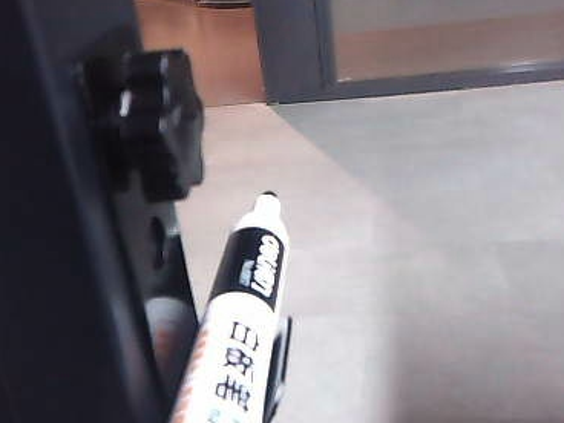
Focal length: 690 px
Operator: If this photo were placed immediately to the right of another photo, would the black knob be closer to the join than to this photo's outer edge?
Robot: yes
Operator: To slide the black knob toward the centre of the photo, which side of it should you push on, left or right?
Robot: left
